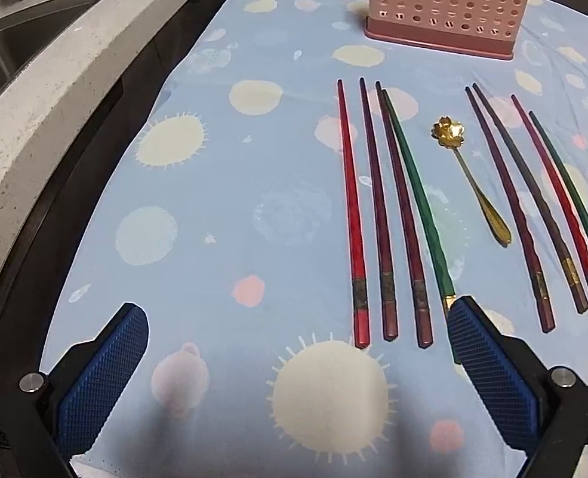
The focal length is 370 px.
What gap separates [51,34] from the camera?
0.463m

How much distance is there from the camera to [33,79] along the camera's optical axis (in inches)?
10.49

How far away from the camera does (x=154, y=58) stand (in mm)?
399

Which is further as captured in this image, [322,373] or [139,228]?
[139,228]

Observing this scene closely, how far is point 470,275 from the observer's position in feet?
0.694

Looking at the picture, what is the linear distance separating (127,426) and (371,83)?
33.3 centimetres

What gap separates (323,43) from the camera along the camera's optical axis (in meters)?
0.362

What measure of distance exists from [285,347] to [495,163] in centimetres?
21.1

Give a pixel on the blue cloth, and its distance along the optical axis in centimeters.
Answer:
(234, 195), 25.6 centimeters

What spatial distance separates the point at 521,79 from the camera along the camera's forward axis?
0.318 m

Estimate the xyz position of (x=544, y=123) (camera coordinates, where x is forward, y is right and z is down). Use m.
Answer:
(0.280, 0.241, -0.103)

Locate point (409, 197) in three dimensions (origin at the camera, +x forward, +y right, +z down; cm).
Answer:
(24.6, 8.1, -2.8)

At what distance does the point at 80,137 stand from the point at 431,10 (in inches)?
14.84

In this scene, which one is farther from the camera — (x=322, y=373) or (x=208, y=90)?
(x=208, y=90)

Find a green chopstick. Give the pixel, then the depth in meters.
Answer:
[419, 201], 0.240 meters

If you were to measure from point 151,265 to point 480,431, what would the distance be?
0.223 metres

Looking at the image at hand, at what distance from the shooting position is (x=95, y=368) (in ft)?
0.260

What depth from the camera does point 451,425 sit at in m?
0.165

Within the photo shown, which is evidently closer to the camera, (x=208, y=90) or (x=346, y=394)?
(x=346, y=394)
